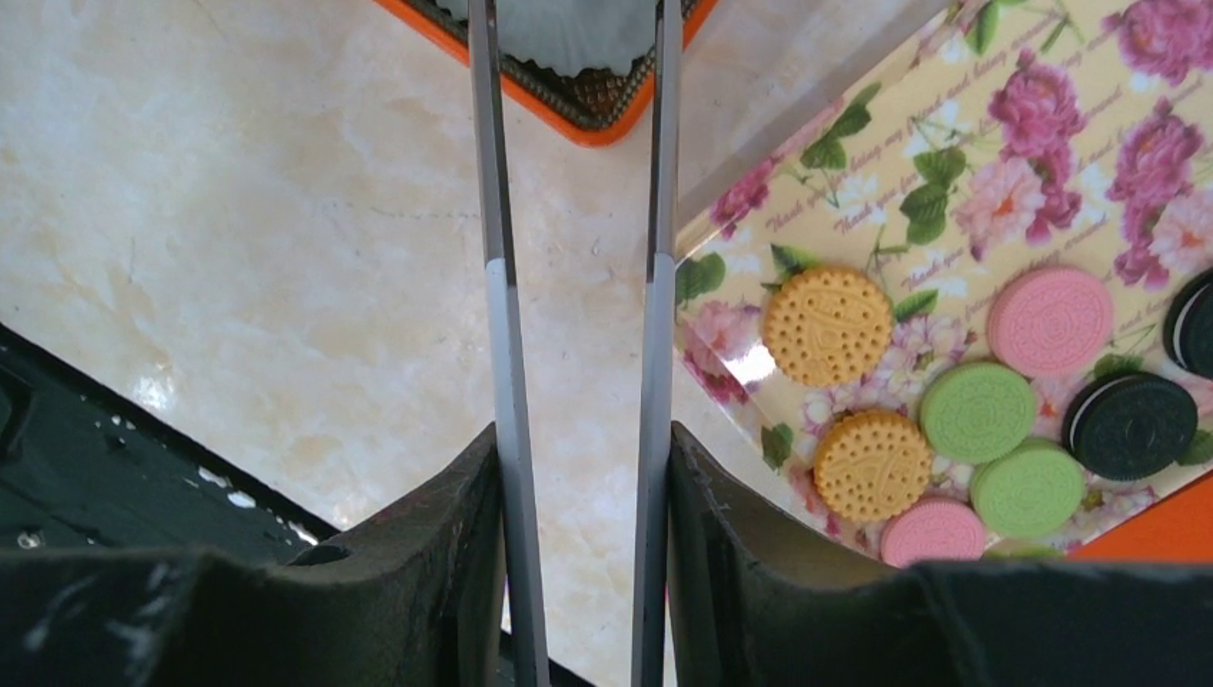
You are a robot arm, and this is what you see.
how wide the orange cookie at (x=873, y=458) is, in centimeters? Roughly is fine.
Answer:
5 centimeters
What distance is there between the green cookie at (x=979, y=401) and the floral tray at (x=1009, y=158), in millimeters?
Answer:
95 millimeters
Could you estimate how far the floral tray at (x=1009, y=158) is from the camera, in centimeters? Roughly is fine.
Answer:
23 centimeters
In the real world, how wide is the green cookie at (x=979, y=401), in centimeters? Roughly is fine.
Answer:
4 centimeters
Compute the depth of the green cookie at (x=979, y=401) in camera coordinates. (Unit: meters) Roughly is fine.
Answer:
0.25 meters
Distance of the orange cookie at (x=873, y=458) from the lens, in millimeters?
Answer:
255 millimeters
